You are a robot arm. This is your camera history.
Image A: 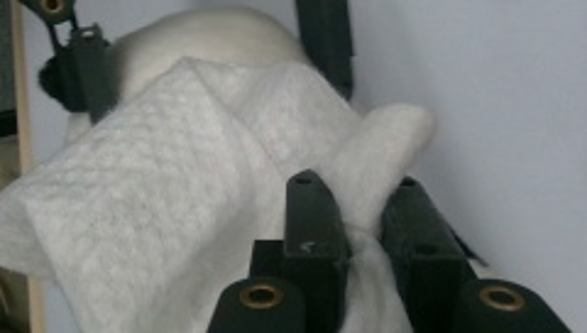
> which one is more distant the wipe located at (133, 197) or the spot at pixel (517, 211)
The spot at pixel (517, 211).
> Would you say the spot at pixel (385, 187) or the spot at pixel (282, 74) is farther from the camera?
The spot at pixel (282, 74).
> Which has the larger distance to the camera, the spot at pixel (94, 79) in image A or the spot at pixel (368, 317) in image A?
The spot at pixel (94, 79) in image A.
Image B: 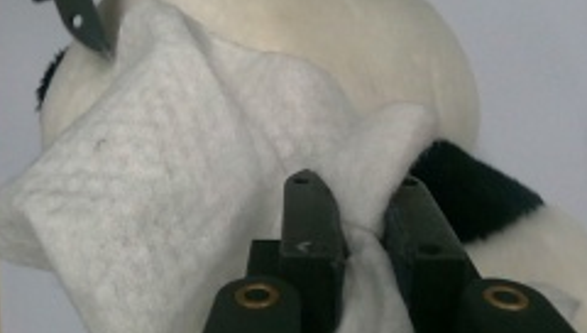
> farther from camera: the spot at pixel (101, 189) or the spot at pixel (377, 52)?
The spot at pixel (377, 52).
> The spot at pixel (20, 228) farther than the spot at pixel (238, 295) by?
0.047 meters.
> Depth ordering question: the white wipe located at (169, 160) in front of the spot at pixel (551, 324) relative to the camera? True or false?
False.
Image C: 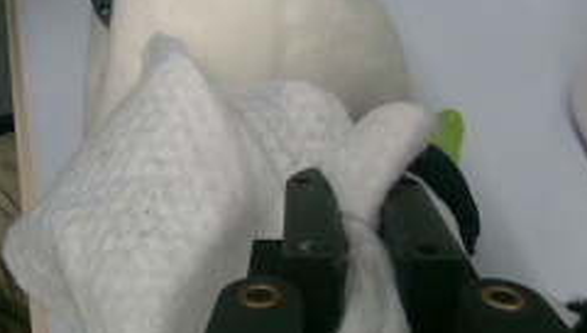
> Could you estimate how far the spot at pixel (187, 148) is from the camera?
0.122 meters.
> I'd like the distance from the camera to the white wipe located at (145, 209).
0.109 meters.
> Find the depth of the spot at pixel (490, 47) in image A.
0.305 meters.
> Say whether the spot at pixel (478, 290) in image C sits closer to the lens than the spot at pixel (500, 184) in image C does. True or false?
True.
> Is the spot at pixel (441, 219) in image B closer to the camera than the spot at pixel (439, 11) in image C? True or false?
True.
